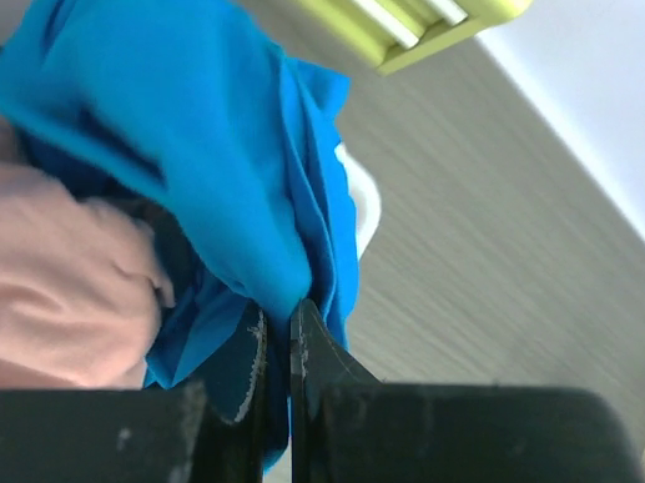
(1) What depth would a depth sensor at the camera report for the spot at (x=312, y=33)?
Solution: 19.5 inches
(2) Looking at this photo, is the spot at (x=341, y=14) or the spot at (x=555, y=246) farther from where the picture was taken?
Solution: the spot at (x=555, y=246)
(3) Tell me how far it is between the spot at (x=605, y=337) and the spot at (x=312, y=33).
Solution: 23.4 inches
(4) Could you check which is nearer to the camera, the spot at (x=489, y=119) or the spot at (x=605, y=337)?
Solution: the spot at (x=489, y=119)
(5) If I drew a straight line from the spot at (x=569, y=240) to the spot at (x=341, y=14), how long would it be?
Solution: 17.2 inches
